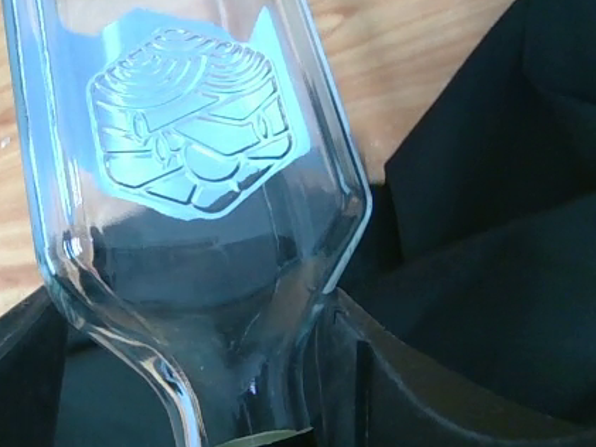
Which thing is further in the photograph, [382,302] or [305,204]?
[382,302]

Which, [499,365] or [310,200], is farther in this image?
[499,365]

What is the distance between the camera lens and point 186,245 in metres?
0.109

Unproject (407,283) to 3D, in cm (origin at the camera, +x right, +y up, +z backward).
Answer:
(3.4, -1.9, -19.9)

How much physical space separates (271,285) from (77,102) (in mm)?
50

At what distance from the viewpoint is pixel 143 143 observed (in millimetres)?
109

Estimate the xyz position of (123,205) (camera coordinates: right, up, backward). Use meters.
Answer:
(-0.032, 0.003, -0.107)

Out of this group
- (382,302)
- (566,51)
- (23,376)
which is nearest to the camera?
(23,376)

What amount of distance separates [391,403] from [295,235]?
0.123 ft

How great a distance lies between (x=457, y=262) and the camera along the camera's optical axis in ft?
0.646

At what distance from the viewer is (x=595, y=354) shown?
0.200 m

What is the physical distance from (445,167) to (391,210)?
25 mm

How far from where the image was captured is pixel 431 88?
264 millimetres

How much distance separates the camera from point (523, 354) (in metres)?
0.201

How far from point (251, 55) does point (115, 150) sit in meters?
0.032

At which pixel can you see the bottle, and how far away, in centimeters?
(184, 98), 11.3 centimeters

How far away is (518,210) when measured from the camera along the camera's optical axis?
225 mm

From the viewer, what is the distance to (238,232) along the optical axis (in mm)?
111
